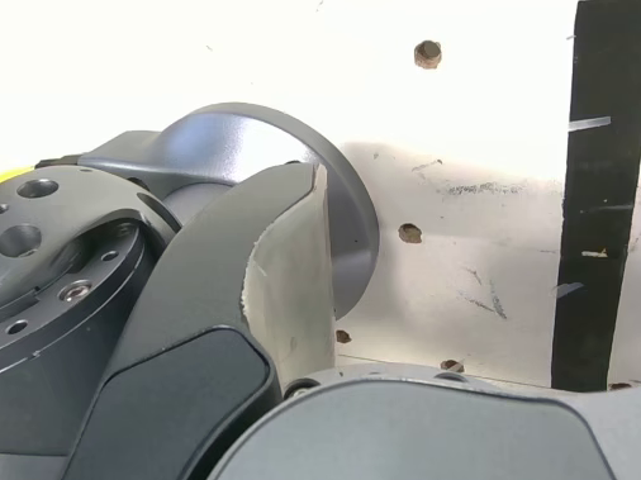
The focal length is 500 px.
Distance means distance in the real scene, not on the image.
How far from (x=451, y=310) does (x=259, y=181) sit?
12.7 cm

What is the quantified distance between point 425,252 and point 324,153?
56mm

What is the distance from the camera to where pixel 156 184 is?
191 mm

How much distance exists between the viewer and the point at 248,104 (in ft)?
0.608

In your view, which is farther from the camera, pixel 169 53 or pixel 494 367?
pixel 494 367

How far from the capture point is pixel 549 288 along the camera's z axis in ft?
0.603

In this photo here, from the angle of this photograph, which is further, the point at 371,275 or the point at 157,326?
the point at 371,275

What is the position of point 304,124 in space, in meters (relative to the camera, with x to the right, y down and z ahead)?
(-0.006, -0.043, 0.182)

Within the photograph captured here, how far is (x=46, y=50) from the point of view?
0.204 metres

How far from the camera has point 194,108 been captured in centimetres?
19.5

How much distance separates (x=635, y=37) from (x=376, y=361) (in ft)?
0.549

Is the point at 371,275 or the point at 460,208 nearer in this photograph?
the point at 460,208

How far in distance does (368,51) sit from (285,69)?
0.031 m

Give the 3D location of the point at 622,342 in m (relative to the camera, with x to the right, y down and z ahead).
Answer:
(0.113, 0.038, 0.185)

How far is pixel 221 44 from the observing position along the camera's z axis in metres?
0.175

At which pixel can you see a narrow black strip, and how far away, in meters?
[603,191], 0.157 meters

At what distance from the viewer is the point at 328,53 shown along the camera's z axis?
16.3cm

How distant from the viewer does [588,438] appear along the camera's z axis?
0.176 ft
